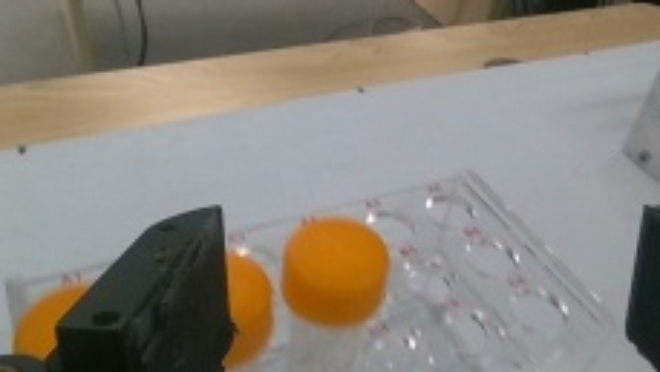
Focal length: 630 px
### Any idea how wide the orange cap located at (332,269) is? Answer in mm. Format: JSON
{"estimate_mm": 20}

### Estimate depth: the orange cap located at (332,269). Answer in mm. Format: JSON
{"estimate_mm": 118}

